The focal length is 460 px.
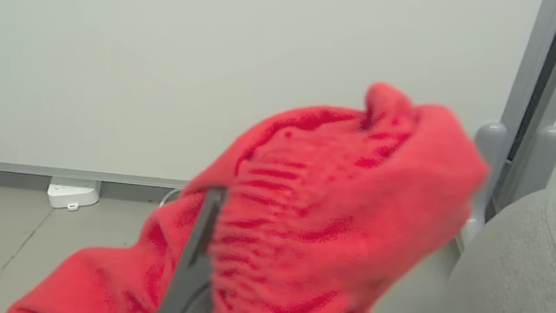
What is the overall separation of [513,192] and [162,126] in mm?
564

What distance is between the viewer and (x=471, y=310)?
0.40 m

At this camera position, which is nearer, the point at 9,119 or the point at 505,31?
the point at 505,31

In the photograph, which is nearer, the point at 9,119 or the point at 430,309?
the point at 430,309

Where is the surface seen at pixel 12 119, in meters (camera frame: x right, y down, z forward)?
(-0.465, -0.066, 0.768)

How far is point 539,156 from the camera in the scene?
2.254 ft

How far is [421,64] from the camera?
0.63 meters

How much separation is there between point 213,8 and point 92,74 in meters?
0.23

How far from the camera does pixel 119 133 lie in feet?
2.49

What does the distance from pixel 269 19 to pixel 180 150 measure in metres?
0.28

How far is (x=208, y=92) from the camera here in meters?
0.69

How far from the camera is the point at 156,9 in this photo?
0.63m

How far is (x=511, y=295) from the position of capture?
34.9 cm

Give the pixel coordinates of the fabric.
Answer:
[325,215]

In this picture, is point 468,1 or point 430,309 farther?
point 430,309

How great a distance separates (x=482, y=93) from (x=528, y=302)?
381 mm

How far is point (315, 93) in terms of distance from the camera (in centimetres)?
67.3

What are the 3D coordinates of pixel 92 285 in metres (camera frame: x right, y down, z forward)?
(-0.041, 0.028, 0.097)
